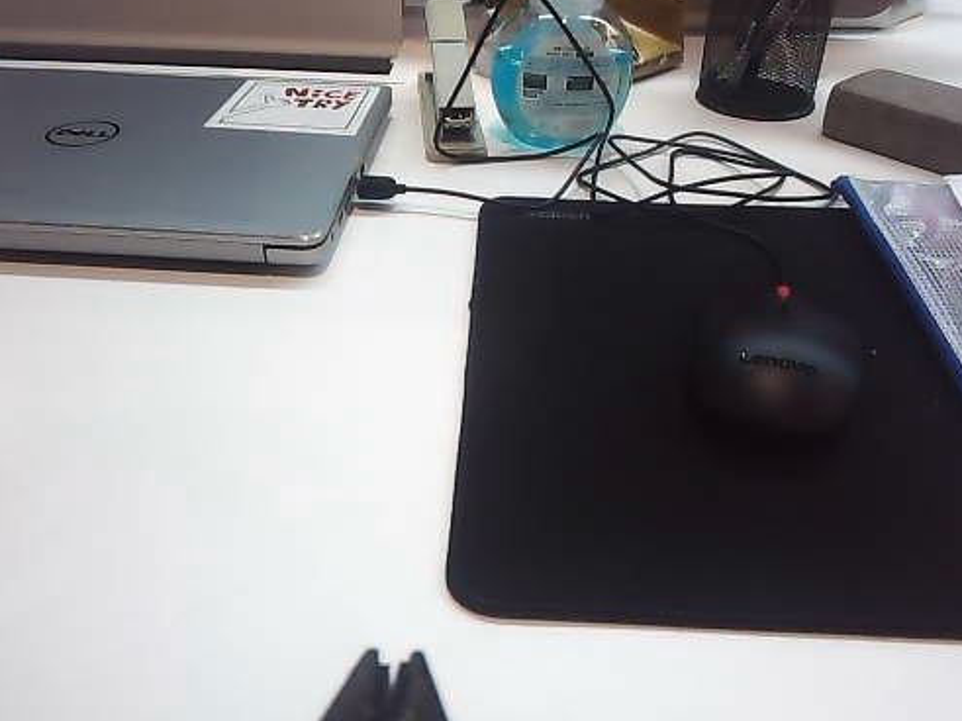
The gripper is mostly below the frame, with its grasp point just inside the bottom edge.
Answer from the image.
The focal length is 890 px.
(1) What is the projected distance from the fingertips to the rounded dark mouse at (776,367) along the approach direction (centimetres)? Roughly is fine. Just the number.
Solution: 21
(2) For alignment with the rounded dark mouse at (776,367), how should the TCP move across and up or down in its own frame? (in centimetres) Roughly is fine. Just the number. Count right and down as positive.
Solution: +11, +9
